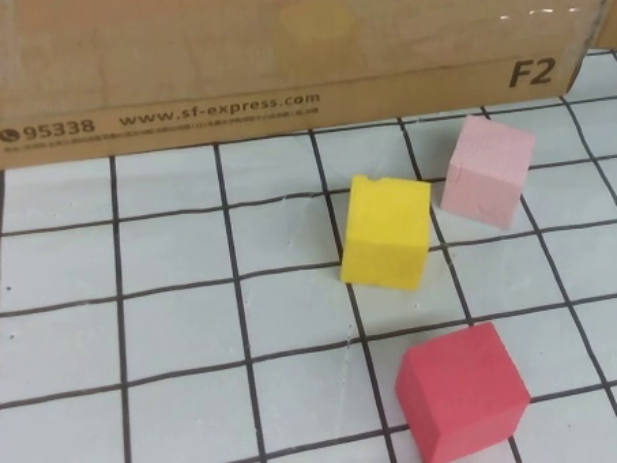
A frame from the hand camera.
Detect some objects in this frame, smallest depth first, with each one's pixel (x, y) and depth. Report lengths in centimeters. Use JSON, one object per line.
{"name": "pink cube", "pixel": [459, 394], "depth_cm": 31.6}
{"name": "yellow cube", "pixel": [388, 222], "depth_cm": 36.8}
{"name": "pink cube", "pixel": [489, 164], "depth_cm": 40.1}

